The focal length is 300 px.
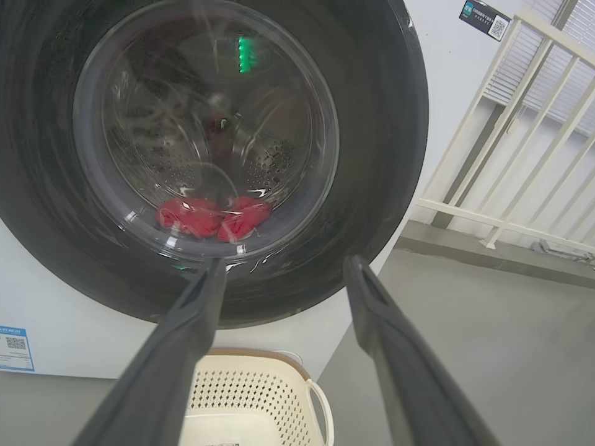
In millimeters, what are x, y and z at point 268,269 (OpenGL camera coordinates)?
(-42, -69, -431)

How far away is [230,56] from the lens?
0.35 meters

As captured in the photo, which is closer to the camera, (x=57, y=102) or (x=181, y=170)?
(x=57, y=102)

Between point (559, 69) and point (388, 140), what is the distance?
61.79 inches

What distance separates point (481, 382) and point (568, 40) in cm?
137.4

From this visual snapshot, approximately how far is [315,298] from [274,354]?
0.616 feet

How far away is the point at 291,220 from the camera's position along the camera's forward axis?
0.45 metres

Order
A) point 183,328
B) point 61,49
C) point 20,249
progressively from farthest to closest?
point 20,249
point 61,49
point 183,328

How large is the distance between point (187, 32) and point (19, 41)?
156 millimetres

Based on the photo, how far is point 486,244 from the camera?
1805 millimetres

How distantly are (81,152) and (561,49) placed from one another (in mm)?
1801

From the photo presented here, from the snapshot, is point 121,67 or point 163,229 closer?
point 121,67

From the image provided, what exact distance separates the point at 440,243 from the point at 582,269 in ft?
3.77

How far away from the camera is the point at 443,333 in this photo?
1051mm

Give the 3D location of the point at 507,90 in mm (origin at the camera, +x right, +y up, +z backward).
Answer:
(964, 611, -1426)

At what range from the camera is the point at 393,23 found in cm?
29.4

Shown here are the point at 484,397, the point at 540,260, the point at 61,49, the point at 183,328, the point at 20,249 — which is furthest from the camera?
the point at 540,260

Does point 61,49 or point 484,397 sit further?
point 484,397

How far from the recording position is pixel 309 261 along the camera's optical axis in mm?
426

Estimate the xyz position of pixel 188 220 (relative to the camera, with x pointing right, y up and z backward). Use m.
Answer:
(-0.167, 0.002, -0.457)

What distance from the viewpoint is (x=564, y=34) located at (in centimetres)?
120.9

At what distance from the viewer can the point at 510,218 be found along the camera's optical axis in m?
1.72

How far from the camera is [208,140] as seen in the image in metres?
0.42
